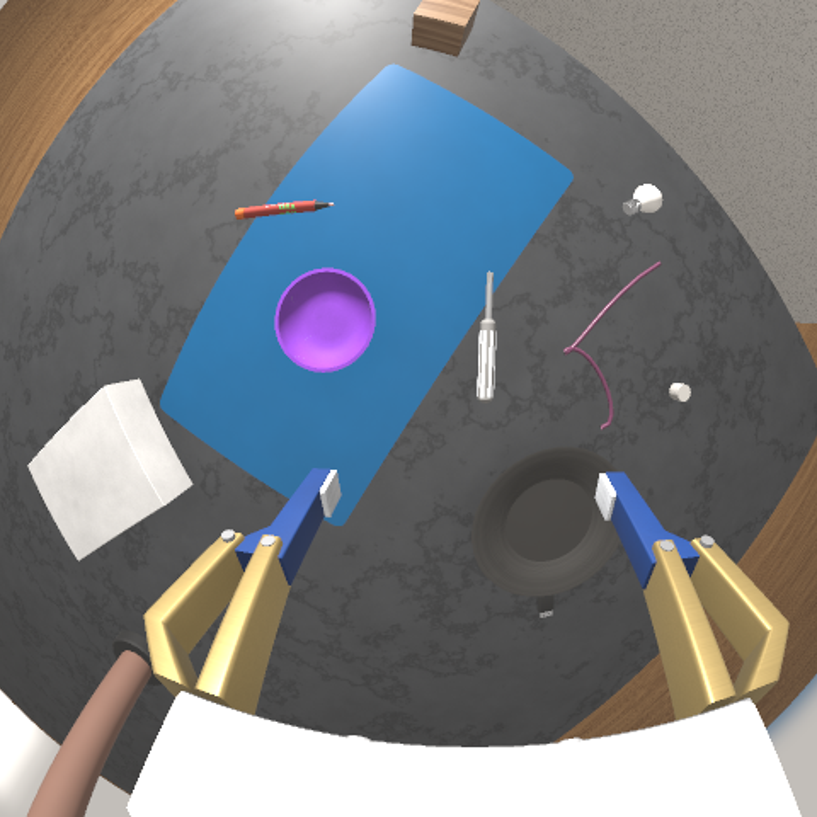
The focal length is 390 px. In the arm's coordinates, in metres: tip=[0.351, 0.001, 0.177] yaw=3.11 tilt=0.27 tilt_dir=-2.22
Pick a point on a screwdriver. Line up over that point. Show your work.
Screwdriver: pixel (487, 348)
Where the gripper would land: (433, 405)
Error right in the image ≈ 0.044 m
Error up in the image ≈ 0.050 m
Image right, in the arm's axes = (cos(yaw), sin(yaw)) = (cos(3.11), sin(3.11)) = (-1.000, 0.032)
Image up, in the arm's axes = (-sin(yaw), cos(yaw)) = (-0.032, -1.000)
Move = error right · image right + error up · image up = 0.044 · (-1.000, 0.032) + 0.050 · (-0.032, -1.000) = (-0.046, -0.049) m
Goal = tip + move = (0.351, 0.001) + (-0.046, -0.049) = (0.305, -0.048) m
Length of the move = √((-0.046)² + (-0.049)²) = 0.067 m
Lined up already (within 0.02 m)? 0.067 ≥ 0.02, so no
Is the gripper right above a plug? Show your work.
Plug: pixel (545, 605)
Where the gripper would land: (433, 405)
Error right in the image ≈ 0.117 m
Error up in the image ≈ -0.219 m
Image right, in the arm's axes = (cos(yaw), sin(yaw)) = (cos(3.11), sin(3.11)) = (-1.000, 0.032)
Image up, in the arm's axes = (-sin(yaw), cos(yaw)) = (-0.032, -1.000)
Move = error right · image right + error up · image up = 0.117 · (-1.000, 0.032) + (-0.219) · (-0.032, -1.000) = (-0.110, 0.223) m
Goal = tip + move = (0.351, 0.001) + (-0.110, 0.223) = (0.241, 0.224) m
Length of the move = √((-0.110)² + 0.223²) = 0.249 m
Lined up (within 0.02 m)? 0.249 ≥ 0.02, so no
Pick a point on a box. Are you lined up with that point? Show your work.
Box: pixel (108, 468)
Where the gripper would land: (433, 405)
Error right in the image ≈ -0.304 m
Error up in the image ≈ -0.043 m
Image right, in the arm's axes = (cos(yaw), sin(yaw)) = (cos(3.11), sin(3.11)) = (-1.000, 0.032)
Image up, in the arm's axes = (-sin(yaw), cos(yaw)) = (-0.032, -1.000)
Move = error right · image right + error up · image up = -0.304 · (-1.000, 0.032) + (-0.043) · (-0.032, -1.000) = (0.305, 0.033) m
Goal = tip + move = (0.351, 0.001) + (0.305, 0.033) = (0.656, 0.034) m
Length of the move = √(0.305² + 0.033²) = 0.307 m
Lined up (within 0.02 m)? 0.307 ≥ 0.02, so no
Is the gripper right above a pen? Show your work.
Pen: pixel (279, 208)
Where the gripper would land: (433, 405)
Error right in the image ≈ -0.136 m
Error up in the image ≈ 0.175 m
Image right, in the arm's axes = (cos(yaw), sin(yaw)) = (cos(3.11), sin(3.11)) = (-1.000, 0.032)
Image up, in the arm's axes = (-sin(yaw), cos(yaw)) = (-0.032, -1.000)
Move = error right · image right + error up · image up = -0.136 · (-1.000, 0.032) + 0.175 · (-0.032, -1.000) = (0.130, -0.179) m
Goal = tip + move = (0.351, 0.001) + (0.130, -0.179) = (0.481, -0.178) m
Length of the move = √(0.130² + (-0.179)²) = 0.221 m
Lined up (within 0.02 m)? 0.221 ≥ 0.02, so no
